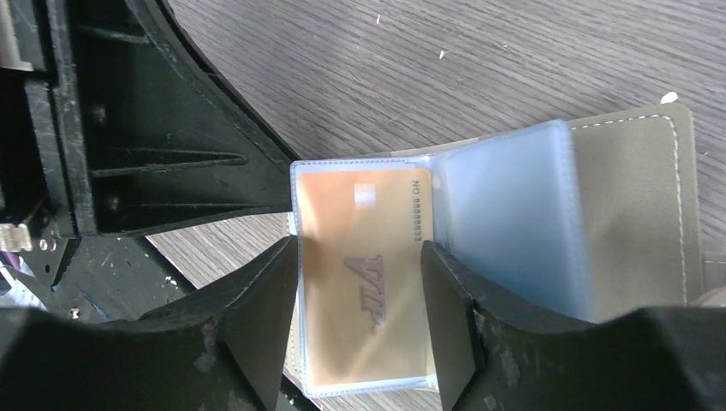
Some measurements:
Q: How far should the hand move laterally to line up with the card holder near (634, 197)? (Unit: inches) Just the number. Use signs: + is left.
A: -3.8
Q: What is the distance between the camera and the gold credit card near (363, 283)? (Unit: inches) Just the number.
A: 5.9
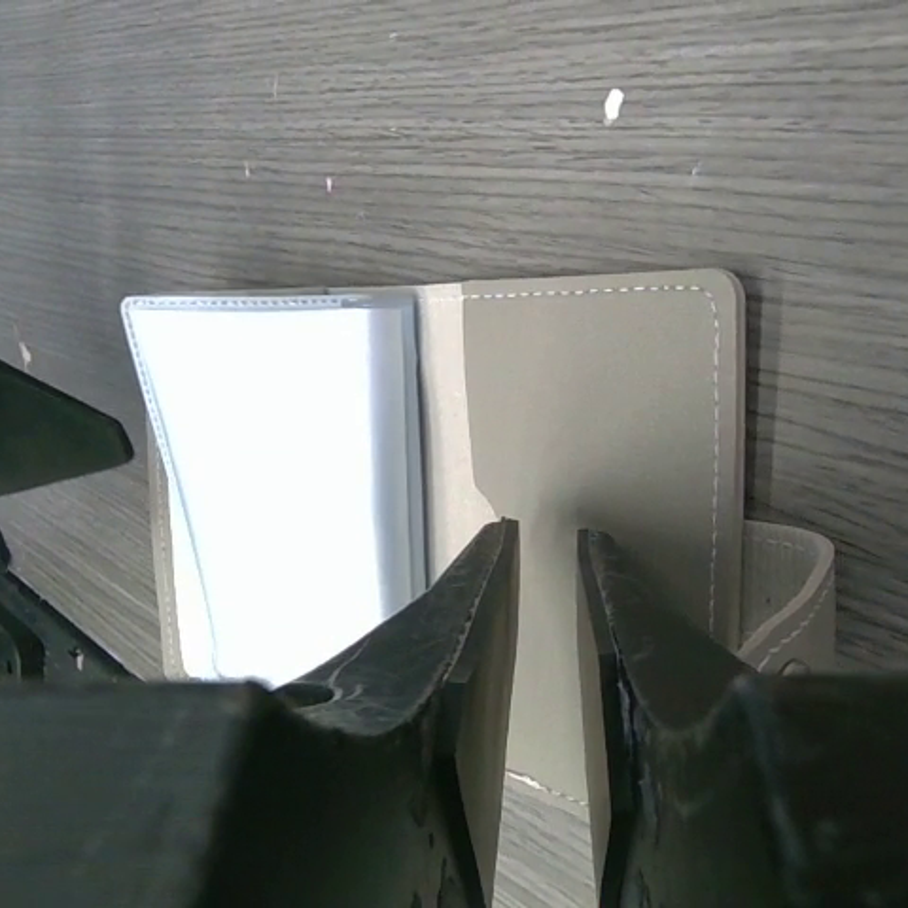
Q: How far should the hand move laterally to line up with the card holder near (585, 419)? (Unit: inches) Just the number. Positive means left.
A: -0.3
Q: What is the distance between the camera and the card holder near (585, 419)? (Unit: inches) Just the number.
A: 5.8
